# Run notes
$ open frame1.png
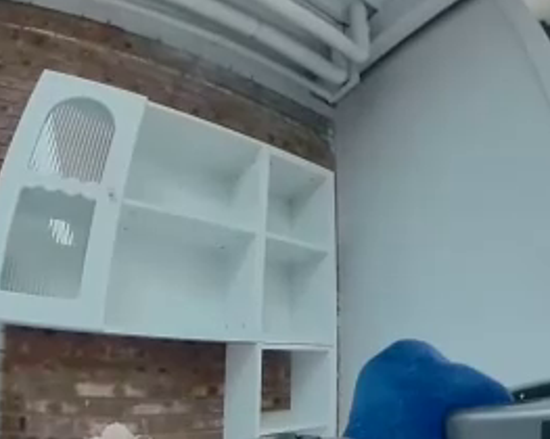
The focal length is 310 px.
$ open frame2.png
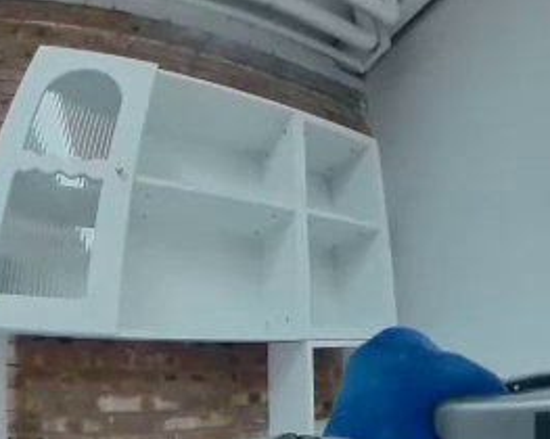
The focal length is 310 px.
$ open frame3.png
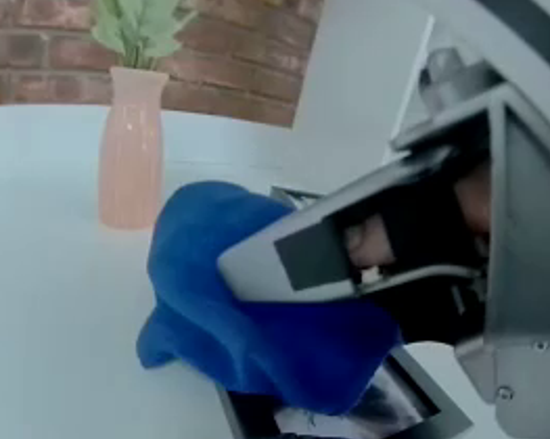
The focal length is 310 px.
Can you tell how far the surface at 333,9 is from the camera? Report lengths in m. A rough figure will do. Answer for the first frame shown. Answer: 1.6
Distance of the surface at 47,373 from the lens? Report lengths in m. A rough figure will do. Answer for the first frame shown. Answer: 0.7
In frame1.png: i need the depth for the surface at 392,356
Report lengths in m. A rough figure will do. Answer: 0.2
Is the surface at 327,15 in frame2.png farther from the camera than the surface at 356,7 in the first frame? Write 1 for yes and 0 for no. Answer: 0
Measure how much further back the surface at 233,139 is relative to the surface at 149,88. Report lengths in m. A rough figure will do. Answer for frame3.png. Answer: 0.3
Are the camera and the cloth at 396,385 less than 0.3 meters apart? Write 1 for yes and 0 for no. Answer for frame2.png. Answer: 1
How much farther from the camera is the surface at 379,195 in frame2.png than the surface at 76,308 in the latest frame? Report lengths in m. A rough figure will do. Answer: 0.8
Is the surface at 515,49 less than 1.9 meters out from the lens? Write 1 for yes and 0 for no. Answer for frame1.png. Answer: 1
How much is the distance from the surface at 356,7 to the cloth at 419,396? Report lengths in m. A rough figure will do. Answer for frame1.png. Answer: 1.8
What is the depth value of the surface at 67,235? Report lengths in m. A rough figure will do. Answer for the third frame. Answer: 0.2
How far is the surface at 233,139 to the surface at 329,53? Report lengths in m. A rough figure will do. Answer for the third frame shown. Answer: 0.2
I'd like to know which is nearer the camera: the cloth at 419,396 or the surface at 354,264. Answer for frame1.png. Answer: cloth at 419,396
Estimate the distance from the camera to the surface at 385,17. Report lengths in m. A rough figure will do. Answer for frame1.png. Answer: 1.5
